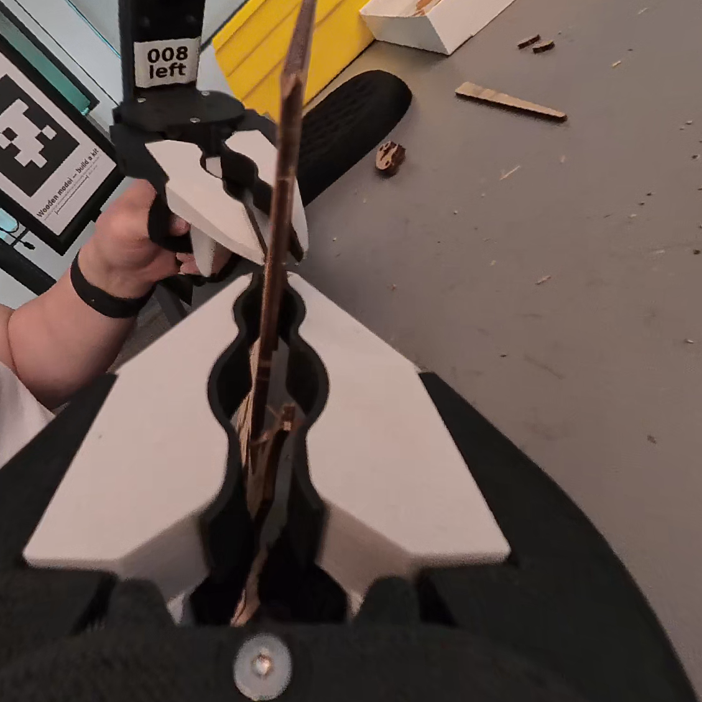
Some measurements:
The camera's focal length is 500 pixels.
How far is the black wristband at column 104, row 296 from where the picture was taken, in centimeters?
About 35.0 cm.
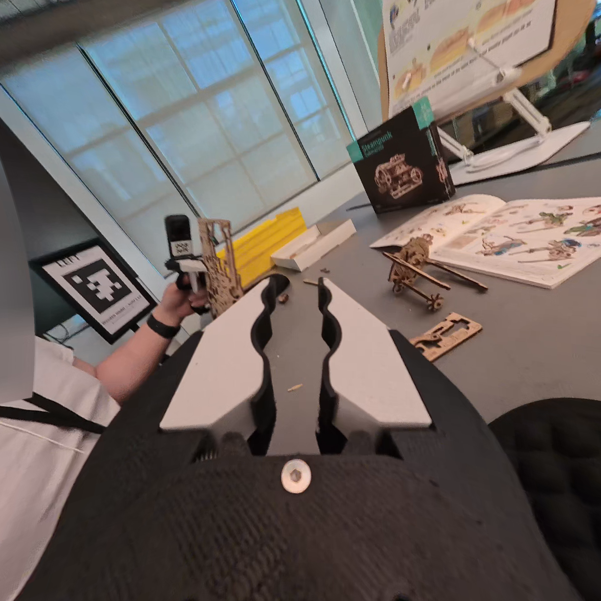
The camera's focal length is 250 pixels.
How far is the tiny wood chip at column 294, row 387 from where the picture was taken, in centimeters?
About 25.6 cm.
